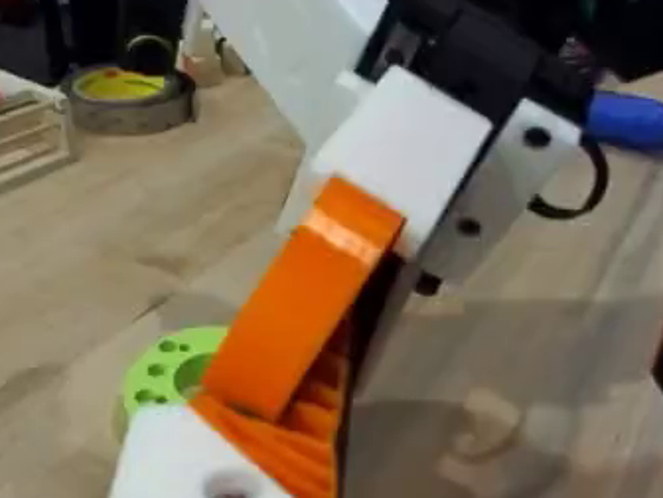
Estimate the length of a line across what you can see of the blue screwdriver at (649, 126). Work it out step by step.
Real size: about 4.6 cm
Opposite edges: (645, 151), (654, 99)
Size in the image = sqrt((654 - 645)^2 + (151 - 99)^2) = 53 px
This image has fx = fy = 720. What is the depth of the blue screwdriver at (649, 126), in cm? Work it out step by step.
Depth = focal length * real size / size in the image = 720 * 4.6 / 53 = 62.5 cm
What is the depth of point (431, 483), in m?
0.35
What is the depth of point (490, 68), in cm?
18.9
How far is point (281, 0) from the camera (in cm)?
24.2
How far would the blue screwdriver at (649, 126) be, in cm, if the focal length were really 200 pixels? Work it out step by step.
Depth = focal length * real size / size in the image = 200 * 4.6 / 53 = 17.4 cm
